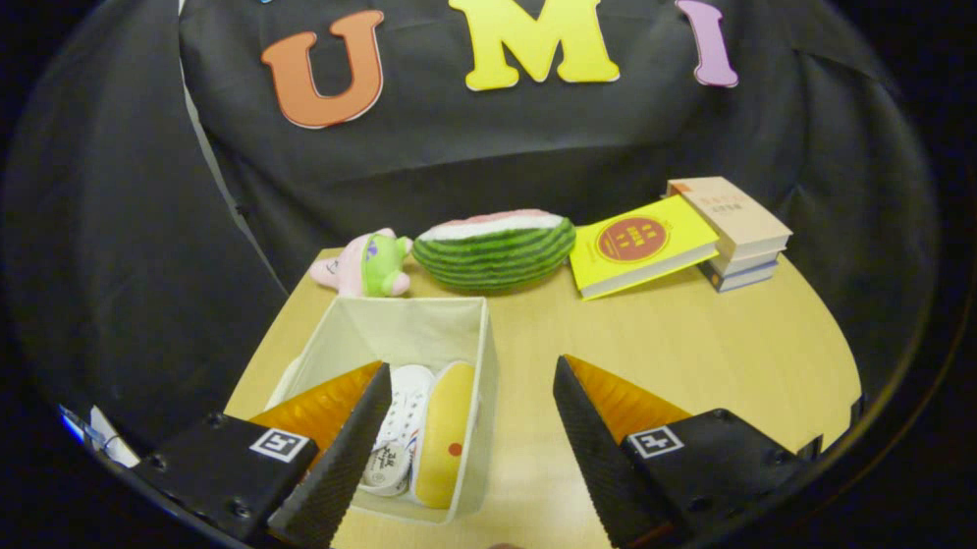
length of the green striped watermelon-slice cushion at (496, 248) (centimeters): 27.8
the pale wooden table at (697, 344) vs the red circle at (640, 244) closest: pale wooden table
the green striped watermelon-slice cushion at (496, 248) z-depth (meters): 0.495
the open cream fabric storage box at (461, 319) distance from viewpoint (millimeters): 341
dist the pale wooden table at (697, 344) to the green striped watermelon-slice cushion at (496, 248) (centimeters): 38.1
